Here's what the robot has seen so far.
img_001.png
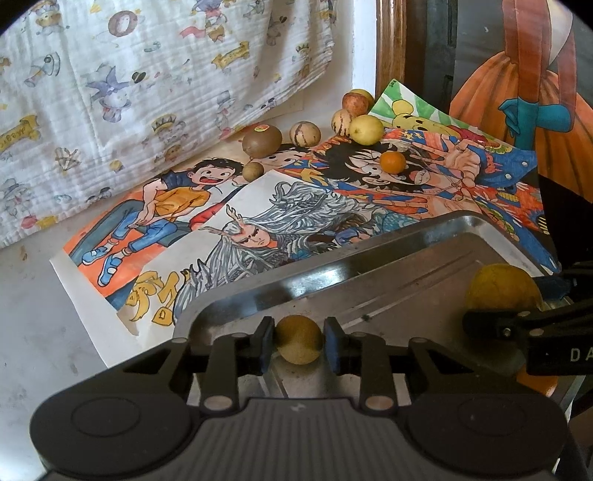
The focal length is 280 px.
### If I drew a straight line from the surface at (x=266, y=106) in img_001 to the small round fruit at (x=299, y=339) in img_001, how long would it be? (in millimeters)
approx. 417 mm

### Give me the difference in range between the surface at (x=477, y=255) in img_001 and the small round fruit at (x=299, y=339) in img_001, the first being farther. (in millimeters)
approx. 80 mm

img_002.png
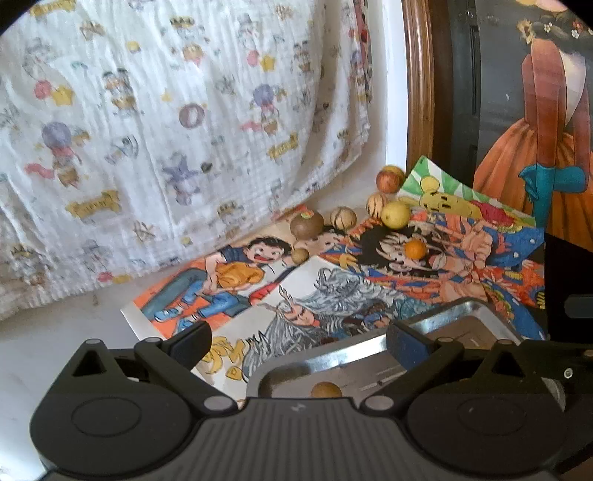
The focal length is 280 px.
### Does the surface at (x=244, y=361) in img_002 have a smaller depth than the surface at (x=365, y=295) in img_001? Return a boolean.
false

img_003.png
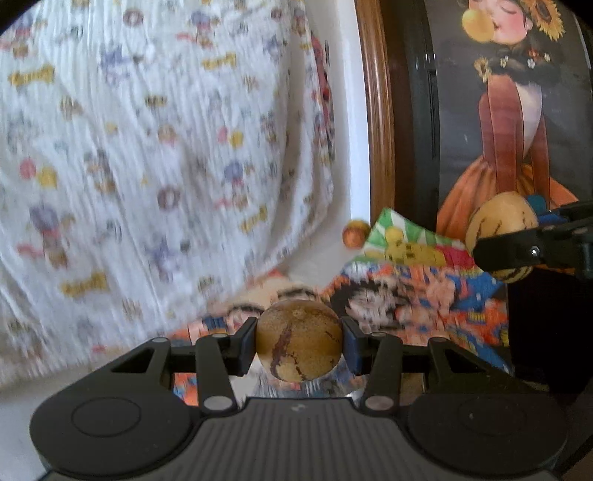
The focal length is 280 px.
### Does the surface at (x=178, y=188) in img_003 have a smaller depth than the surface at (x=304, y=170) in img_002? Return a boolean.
true

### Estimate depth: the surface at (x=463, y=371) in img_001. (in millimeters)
approx. 70 mm

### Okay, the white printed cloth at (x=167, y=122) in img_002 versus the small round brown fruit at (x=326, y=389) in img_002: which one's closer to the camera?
the small round brown fruit

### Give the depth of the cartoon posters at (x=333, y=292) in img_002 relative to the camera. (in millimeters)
approx. 365 mm

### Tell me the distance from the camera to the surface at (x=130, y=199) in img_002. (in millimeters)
approx. 300 mm

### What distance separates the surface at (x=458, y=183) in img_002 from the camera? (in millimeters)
approx. 654 mm

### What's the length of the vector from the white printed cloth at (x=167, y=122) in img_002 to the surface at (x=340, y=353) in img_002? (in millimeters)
approx. 342 mm

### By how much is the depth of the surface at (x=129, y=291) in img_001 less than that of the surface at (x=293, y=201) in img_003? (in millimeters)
386 mm

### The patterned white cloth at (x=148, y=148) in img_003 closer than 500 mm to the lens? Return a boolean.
true

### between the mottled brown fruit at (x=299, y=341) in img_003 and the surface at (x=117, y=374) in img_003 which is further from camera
the mottled brown fruit at (x=299, y=341) in img_003

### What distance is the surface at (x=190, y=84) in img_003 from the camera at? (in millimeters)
approx. 334 mm

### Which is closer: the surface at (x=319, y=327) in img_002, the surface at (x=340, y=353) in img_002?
the surface at (x=340, y=353) in img_002

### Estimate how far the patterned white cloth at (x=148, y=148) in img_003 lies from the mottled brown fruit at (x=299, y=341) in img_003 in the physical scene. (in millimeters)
approx. 335 mm

